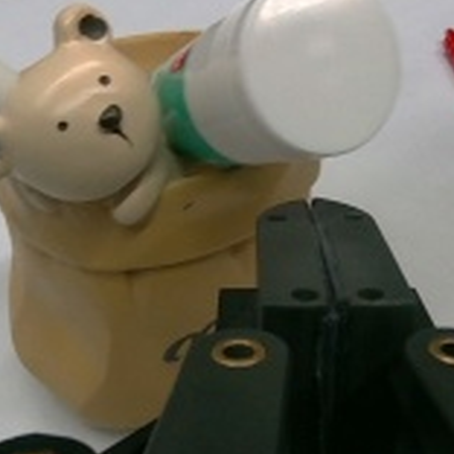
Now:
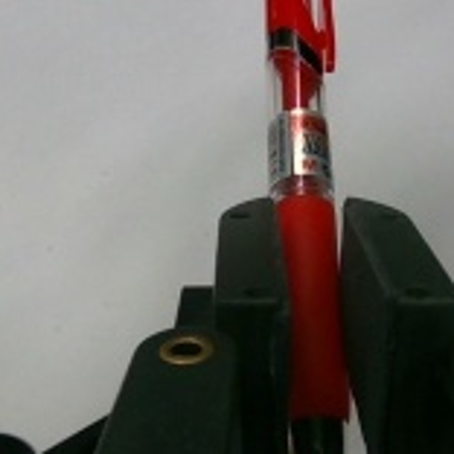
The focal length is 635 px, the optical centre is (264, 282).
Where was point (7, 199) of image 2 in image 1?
hidden
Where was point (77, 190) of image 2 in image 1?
hidden
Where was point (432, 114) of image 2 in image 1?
out of view
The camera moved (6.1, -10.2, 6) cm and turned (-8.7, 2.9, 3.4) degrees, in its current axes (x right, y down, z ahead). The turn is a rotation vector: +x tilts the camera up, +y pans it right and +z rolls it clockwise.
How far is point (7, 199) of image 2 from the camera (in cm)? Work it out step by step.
Same point in image 1: hidden, so can't triangulate
Estimated depth: about 22.0 cm
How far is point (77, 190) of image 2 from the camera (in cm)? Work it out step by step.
Same point in image 1: hidden, so can't triangulate
Estimated depth: about 22.3 cm
